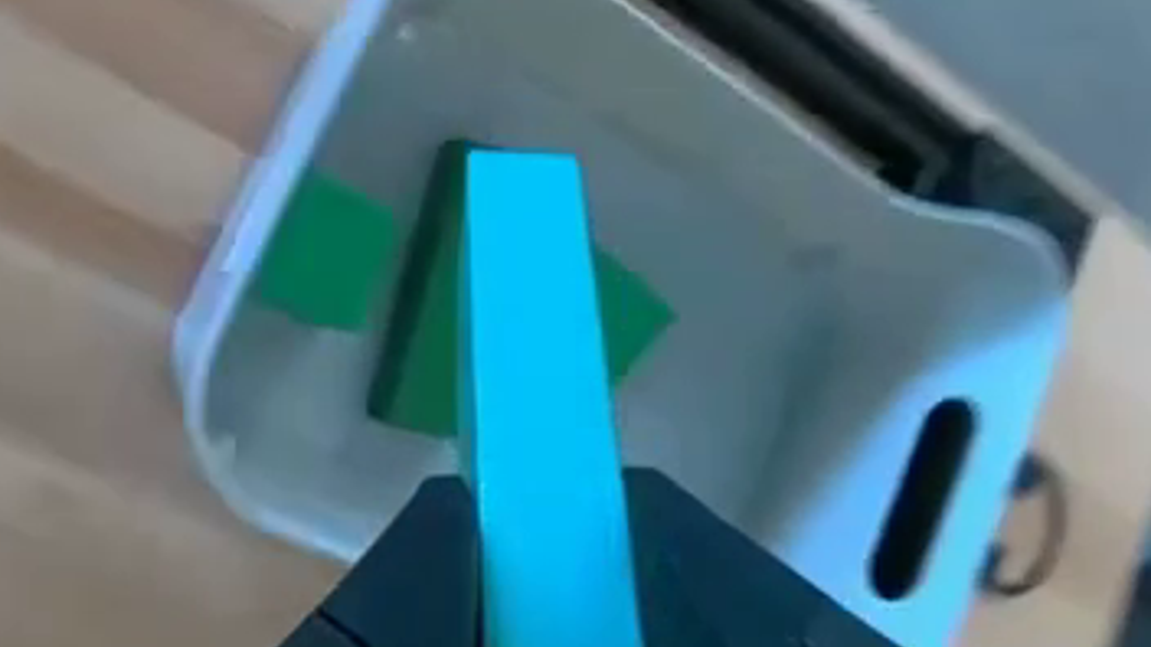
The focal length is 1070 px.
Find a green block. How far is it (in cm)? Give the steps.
Location: (328, 256)
Endpoints: (297, 321), (360, 195)
Size in the image = √((360 − 297)² + (321 − 195)²) = 141 px
True size ≈ 3.3 cm
Depth = focal length × true size / size in the image = 1070 × 3.3 / 141 = 25.0 cm
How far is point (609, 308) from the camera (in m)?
0.290
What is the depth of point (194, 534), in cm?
26.9
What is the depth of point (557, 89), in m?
0.297
